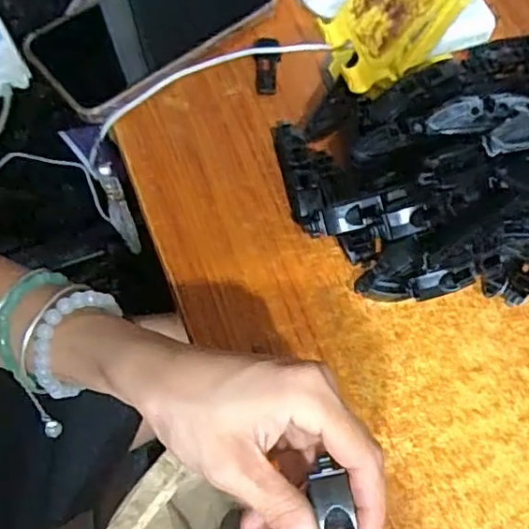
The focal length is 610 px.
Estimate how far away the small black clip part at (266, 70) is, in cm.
43.4
